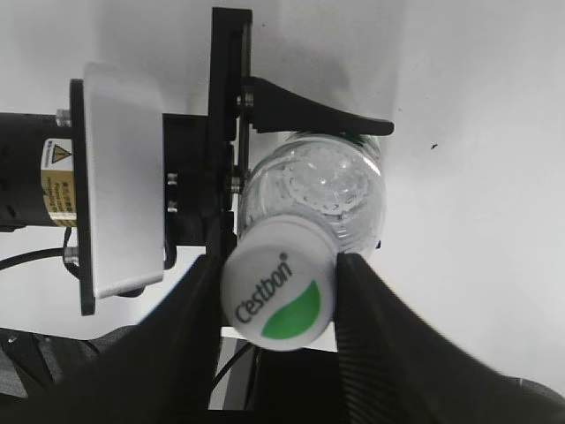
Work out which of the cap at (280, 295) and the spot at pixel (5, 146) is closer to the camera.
The cap at (280, 295).
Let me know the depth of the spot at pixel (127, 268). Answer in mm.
135 mm.
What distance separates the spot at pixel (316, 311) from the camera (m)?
0.106 m.
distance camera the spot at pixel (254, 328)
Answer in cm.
10.9 cm.
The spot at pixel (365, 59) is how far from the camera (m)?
0.252 m.
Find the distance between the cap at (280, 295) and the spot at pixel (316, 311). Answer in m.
0.010 m.
